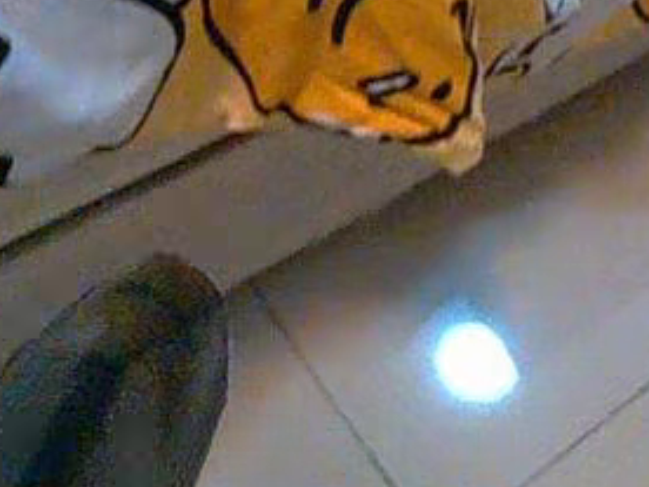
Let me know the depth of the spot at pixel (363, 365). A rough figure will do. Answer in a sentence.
In camera coordinates, the spot at pixel (363, 365) has a depth of 75 cm.
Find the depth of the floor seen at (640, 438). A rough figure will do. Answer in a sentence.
Looking through the camera, the floor seen at (640, 438) is about 75 cm away.
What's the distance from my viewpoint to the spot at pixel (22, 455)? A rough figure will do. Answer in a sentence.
The distance between the lens and the spot at pixel (22, 455) is 7 cm.
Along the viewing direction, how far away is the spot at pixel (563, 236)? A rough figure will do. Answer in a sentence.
The spot at pixel (563, 236) lies at roughly 80 cm from the camera.
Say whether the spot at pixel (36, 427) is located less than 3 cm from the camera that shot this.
no
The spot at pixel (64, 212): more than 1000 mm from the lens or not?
no
